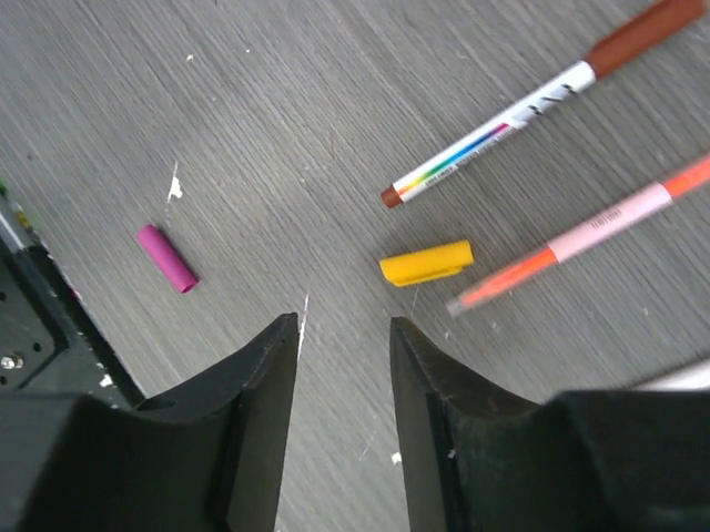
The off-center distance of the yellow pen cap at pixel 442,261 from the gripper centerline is 0.04 m to the right.
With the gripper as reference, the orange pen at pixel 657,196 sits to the right.
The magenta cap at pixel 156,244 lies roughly 0.14 m from the fingertips.
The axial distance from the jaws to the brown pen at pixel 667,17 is 0.10 m.
